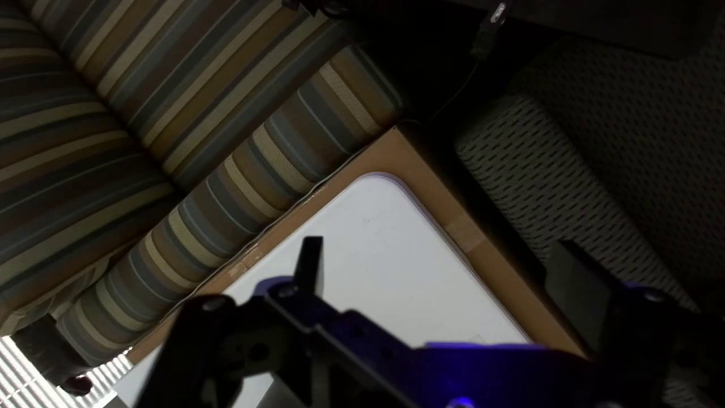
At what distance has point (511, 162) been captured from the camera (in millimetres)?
559

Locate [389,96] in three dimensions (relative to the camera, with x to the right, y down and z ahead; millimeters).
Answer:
(37, -149, 567)

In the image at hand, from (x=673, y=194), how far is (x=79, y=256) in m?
0.97

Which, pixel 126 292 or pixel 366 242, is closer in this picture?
pixel 366 242

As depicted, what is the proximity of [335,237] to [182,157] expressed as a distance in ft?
1.46

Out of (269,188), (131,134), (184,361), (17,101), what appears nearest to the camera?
(184,361)

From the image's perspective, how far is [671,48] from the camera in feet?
1.33

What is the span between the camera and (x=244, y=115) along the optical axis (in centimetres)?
77.6

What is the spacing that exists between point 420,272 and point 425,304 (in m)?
0.05

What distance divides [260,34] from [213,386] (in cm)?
75.3

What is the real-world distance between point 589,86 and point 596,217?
236 mm

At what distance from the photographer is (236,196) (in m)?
0.64

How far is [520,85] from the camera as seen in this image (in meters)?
0.70

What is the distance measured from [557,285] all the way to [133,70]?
87.6 centimetres

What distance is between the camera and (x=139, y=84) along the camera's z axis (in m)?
0.81

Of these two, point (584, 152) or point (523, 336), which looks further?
point (584, 152)

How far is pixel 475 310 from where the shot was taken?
552 millimetres

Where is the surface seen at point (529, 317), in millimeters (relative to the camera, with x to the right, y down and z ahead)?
(227, 151, 567)

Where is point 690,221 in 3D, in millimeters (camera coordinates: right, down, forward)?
(526, 24, 667)

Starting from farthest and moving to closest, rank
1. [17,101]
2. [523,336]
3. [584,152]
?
[17,101], [584,152], [523,336]

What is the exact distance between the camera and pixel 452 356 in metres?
0.09

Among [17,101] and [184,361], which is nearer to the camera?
[184,361]

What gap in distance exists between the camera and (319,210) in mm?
583
